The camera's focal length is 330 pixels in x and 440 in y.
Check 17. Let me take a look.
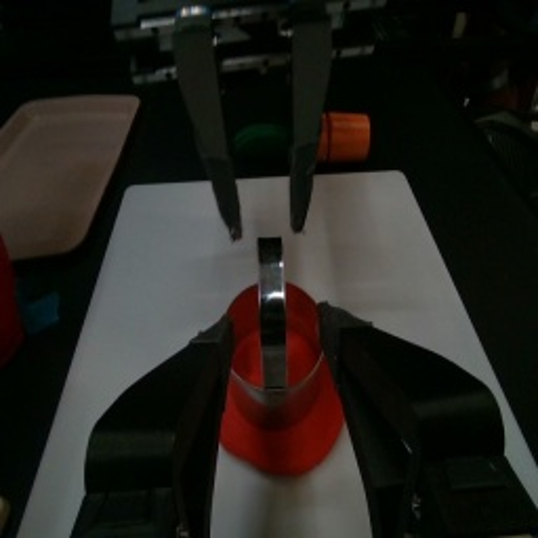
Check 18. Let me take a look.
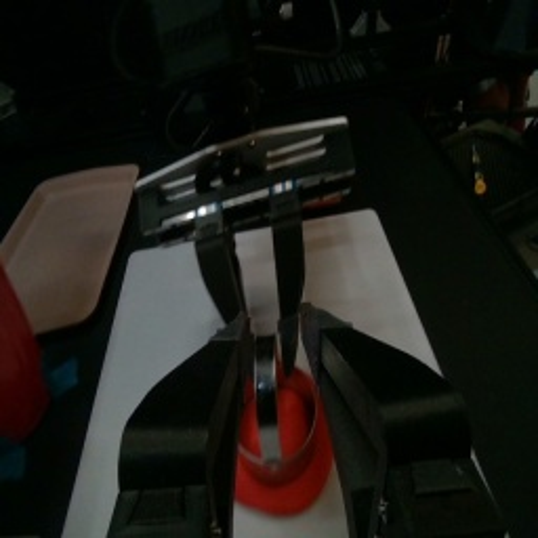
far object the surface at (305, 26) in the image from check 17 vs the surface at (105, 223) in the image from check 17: the surface at (105, 223) in the image from check 17
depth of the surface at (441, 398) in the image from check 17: 2.9 inches
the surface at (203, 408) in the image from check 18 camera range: 3.1 inches
